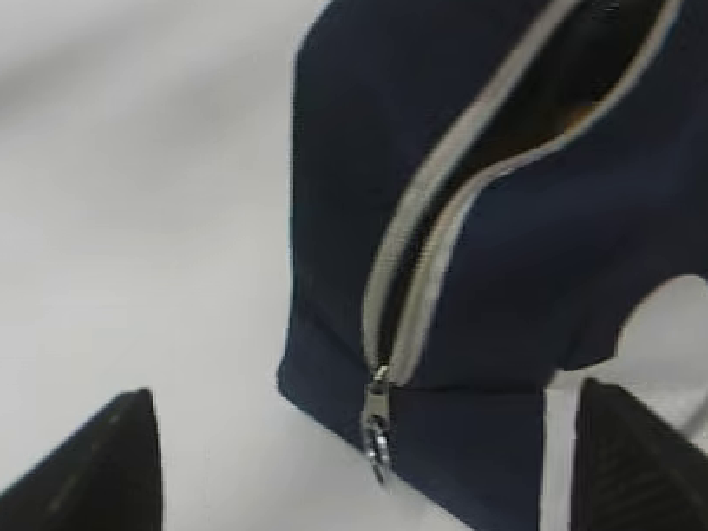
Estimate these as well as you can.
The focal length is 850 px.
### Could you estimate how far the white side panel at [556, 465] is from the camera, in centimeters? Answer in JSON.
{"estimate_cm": 31.1}

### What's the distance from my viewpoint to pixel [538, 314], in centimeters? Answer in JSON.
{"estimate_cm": 24.9}

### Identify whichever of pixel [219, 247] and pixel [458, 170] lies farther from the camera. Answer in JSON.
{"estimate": "pixel [219, 247]"}

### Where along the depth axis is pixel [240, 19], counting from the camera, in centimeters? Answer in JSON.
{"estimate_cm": 61.1}

